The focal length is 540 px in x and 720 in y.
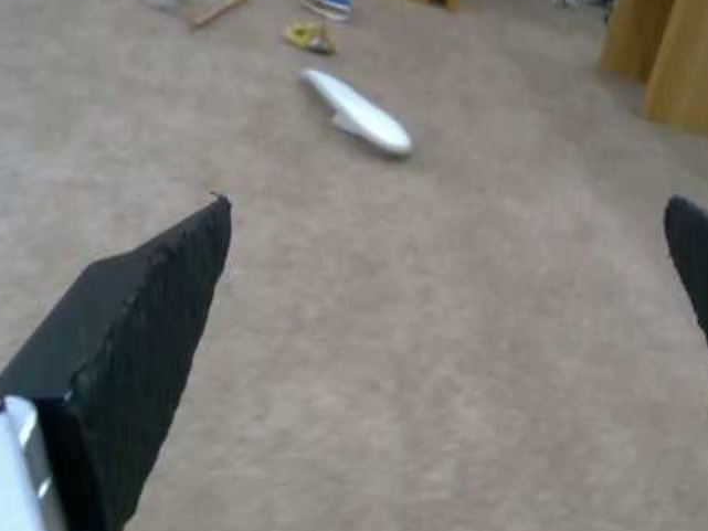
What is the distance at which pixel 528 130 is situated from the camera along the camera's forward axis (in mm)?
1009

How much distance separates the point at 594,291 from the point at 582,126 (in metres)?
0.533

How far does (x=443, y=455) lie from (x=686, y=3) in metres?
1.086

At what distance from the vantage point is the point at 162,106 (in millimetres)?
801

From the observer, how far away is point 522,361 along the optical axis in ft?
1.811

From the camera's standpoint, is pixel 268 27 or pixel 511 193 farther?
pixel 268 27

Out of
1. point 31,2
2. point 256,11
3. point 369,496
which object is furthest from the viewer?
point 256,11

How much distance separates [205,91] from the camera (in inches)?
33.96

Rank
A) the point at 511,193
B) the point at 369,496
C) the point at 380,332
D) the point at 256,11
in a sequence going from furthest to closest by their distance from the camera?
the point at 256,11 → the point at 511,193 → the point at 380,332 → the point at 369,496

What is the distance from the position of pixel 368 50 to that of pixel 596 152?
0.516m

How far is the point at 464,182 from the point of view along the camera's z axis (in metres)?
0.804

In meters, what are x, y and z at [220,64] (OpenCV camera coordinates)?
(-0.236, -0.269, 0.943)

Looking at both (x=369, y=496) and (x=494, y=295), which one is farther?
(x=494, y=295)

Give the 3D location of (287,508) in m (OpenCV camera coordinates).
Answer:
(-0.048, 0.134, 0.404)

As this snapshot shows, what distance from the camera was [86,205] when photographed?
60.9cm

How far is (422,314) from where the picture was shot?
577mm

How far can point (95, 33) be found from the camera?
93.7cm

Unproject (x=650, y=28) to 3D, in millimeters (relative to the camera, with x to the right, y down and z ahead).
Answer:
(843, -508, 1388)

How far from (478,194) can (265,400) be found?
0.446m

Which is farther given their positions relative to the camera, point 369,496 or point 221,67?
point 221,67

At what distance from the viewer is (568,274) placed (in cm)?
67.7

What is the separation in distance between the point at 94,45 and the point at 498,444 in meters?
0.811

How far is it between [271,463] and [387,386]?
4.79 inches
